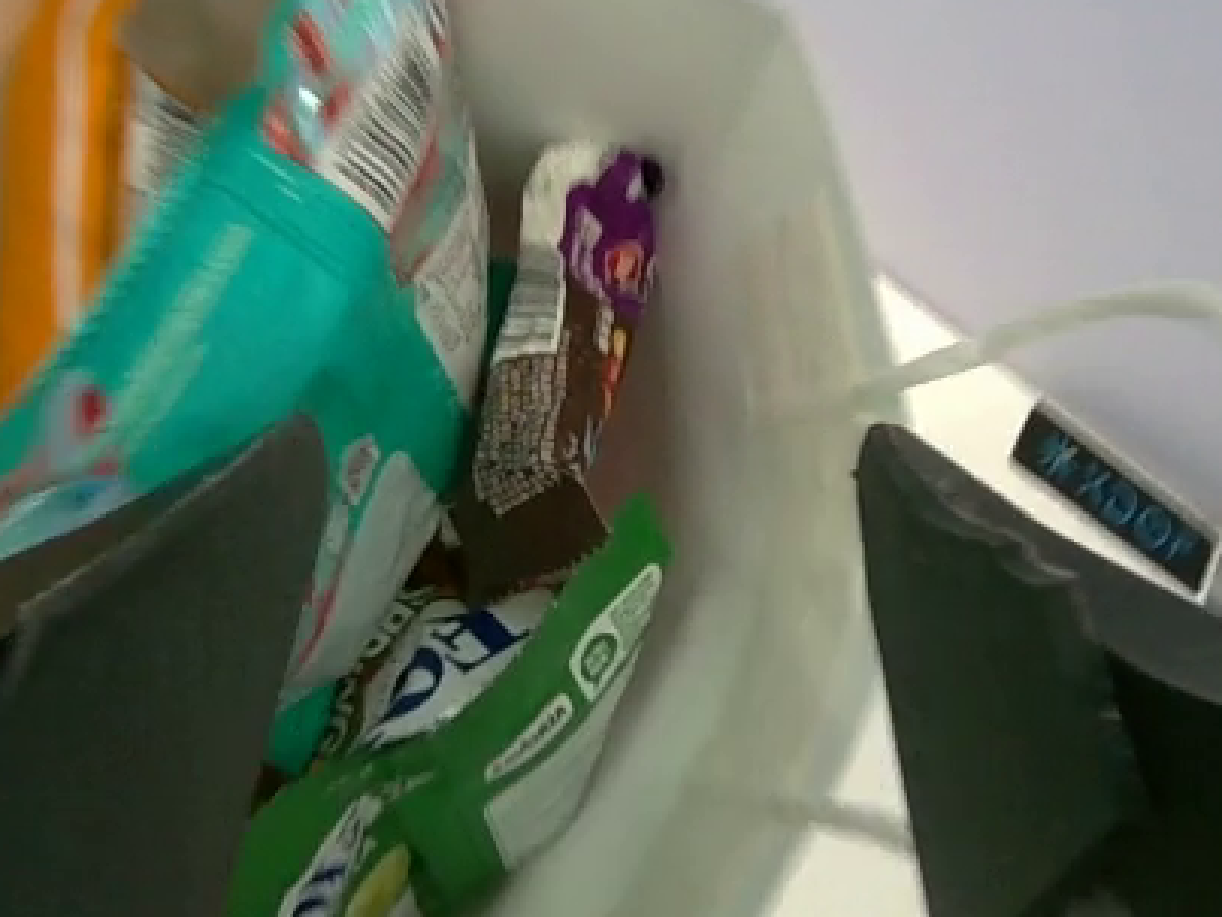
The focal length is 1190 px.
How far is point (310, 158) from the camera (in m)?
0.186
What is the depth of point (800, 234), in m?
0.227
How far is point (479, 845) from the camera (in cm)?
23.2
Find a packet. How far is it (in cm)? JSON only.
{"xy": [527, 525], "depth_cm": 24.2}
